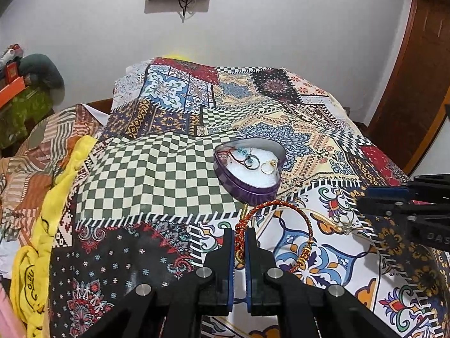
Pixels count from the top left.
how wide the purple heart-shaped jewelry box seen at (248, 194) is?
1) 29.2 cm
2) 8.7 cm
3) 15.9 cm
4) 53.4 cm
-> 2
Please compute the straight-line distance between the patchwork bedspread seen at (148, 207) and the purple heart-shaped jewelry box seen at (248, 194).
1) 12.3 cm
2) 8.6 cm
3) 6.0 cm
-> 1
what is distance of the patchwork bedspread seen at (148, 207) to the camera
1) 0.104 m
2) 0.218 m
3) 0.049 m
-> 2
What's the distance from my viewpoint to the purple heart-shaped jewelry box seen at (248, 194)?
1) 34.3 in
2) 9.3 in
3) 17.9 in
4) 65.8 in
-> 2
